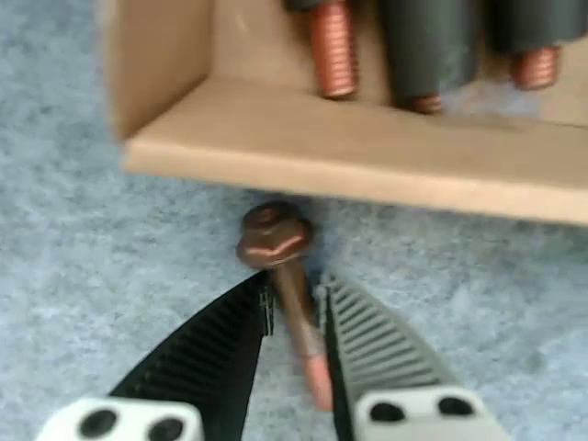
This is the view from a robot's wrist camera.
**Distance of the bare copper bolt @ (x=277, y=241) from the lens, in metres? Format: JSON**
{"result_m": 0.100}

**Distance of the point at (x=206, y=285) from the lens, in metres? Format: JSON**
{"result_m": 0.119}

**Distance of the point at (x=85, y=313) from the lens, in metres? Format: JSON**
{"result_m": 0.124}

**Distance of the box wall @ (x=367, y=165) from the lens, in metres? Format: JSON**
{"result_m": 0.053}

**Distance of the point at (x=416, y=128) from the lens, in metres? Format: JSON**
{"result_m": 0.075}

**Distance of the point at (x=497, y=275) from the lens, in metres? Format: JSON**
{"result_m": 0.115}

